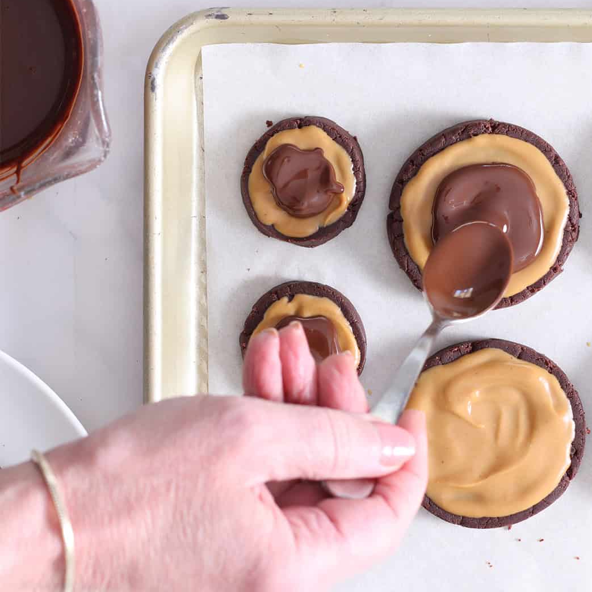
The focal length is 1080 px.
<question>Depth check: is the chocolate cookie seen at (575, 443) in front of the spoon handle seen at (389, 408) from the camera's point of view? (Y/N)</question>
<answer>N</answer>
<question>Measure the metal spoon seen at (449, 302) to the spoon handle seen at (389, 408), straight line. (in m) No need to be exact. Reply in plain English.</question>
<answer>Around 0.07 meters.</answer>
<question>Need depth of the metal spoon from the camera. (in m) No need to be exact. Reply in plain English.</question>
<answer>0.45 meters.</answer>
